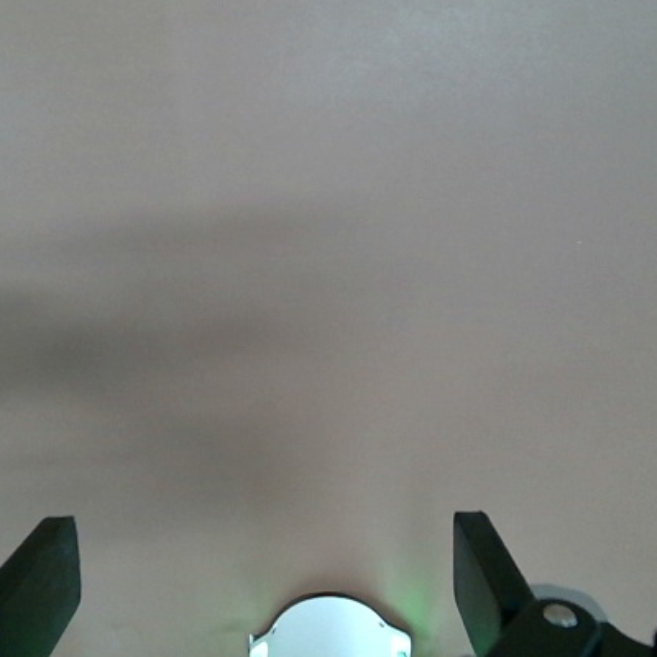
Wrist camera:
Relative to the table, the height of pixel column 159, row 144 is 0.0cm.
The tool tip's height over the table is 46.9cm.
